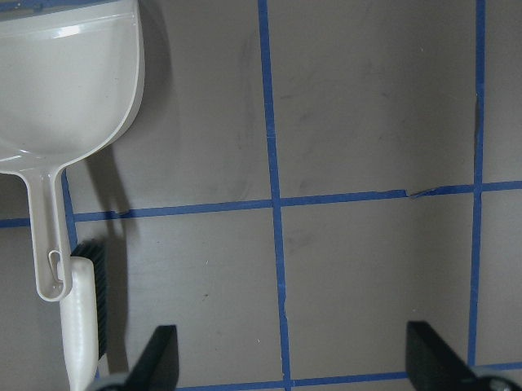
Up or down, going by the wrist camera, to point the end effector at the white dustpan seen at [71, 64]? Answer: up
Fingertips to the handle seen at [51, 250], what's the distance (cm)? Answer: 30 centimetres
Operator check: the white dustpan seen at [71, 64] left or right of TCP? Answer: left
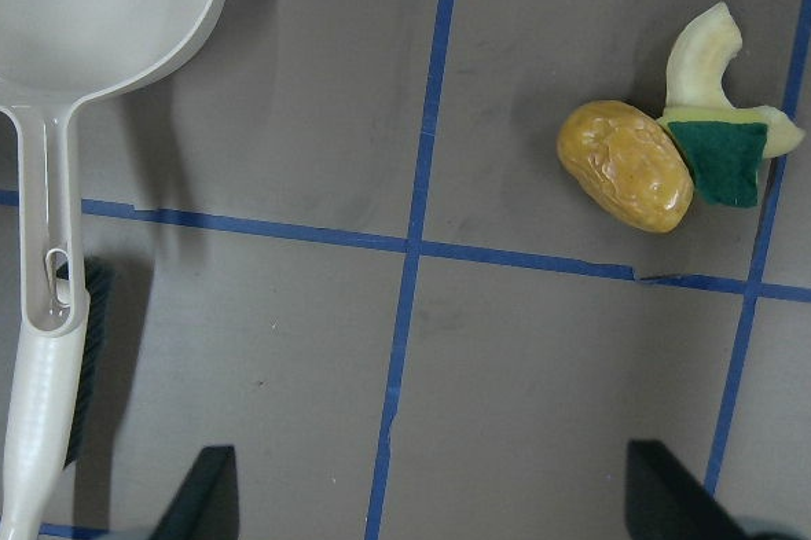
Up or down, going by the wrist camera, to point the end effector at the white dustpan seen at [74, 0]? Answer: up
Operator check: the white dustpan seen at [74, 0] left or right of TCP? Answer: left
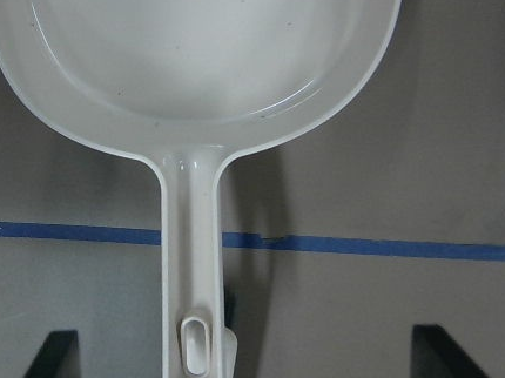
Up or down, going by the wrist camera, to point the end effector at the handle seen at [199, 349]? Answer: down
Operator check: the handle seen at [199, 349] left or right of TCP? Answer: left
